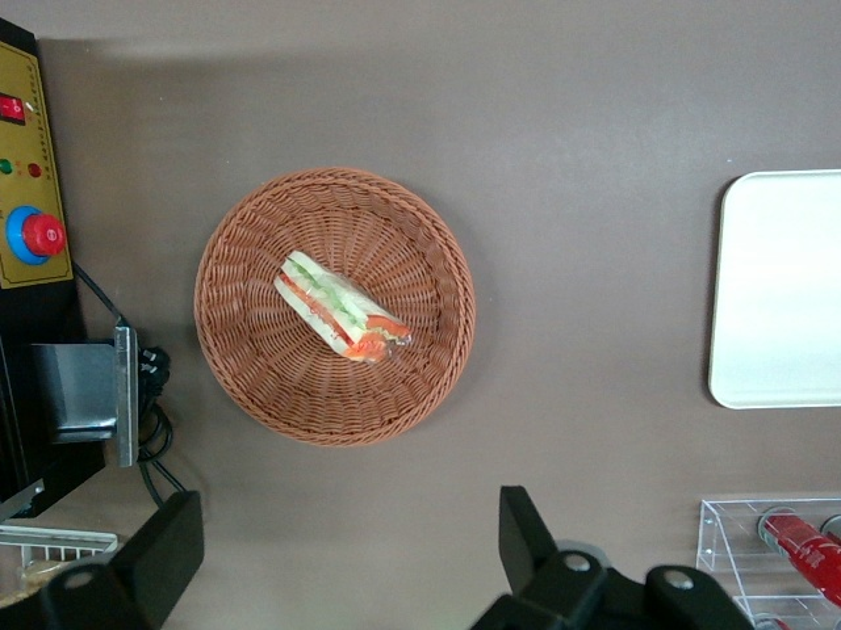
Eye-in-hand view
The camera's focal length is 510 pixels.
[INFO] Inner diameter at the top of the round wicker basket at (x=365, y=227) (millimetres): 274 mm
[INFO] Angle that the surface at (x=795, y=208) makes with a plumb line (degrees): 90 degrees
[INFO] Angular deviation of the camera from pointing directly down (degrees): 10 degrees
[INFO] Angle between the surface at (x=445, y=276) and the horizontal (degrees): 61 degrees
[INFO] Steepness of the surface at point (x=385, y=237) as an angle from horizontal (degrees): 4 degrees
